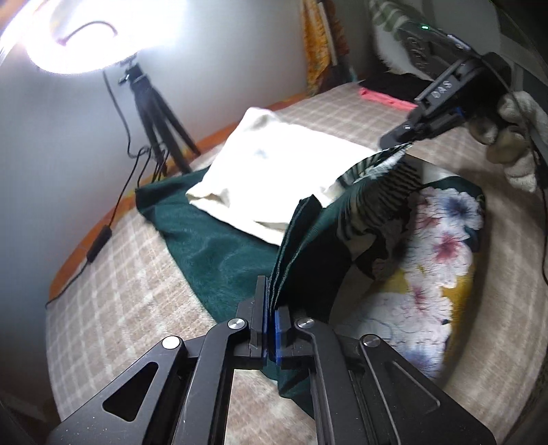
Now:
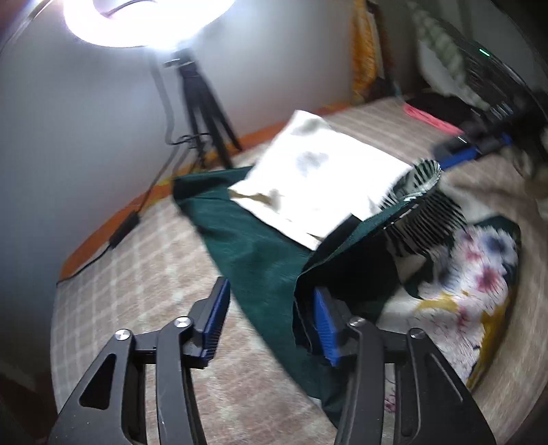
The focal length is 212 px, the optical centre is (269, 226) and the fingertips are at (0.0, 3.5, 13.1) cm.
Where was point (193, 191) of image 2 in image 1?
[154, 199]
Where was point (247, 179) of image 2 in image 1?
[202, 181]
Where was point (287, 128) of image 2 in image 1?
[239, 127]
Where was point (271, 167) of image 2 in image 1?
[224, 166]
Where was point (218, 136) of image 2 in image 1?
[174, 143]
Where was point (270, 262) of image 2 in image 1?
[222, 255]
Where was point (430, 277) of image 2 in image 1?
[384, 253]
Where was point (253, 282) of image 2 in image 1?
[209, 276]
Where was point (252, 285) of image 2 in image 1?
[208, 278]
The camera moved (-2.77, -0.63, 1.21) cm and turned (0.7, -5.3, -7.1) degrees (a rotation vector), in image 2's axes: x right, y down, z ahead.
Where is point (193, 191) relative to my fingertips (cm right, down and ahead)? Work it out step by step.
In image 1: (154, 199)
Lens distortion: too large to triangulate
Estimated depth ≈ 25.2 cm
Right of the camera ≈ -9.5 cm
Down from the camera ≈ -4.3 cm
Offset = (right, down, depth) - fingertips = (-9.5, -4.3, 25.2) - (0.0, 3.5, 13.1) = (-9.5, -7.8, 12.1) cm
Between the fingers? no
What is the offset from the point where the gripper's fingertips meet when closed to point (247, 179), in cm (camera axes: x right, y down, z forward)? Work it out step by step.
In image 1: (202, 181)
Lens distortion: too large to triangulate
Estimated depth ≈ 25.5 cm
Right of the camera ≈ -2.7 cm
Down from the camera ≈ -5.8 cm
Offset = (right, down, depth) - fingertips = (-2.7, -5.8, 25.5) - (0.0, 3.5, 13.1) = (-2.7, -9.3, 12.4) cm
Between the fingers? no
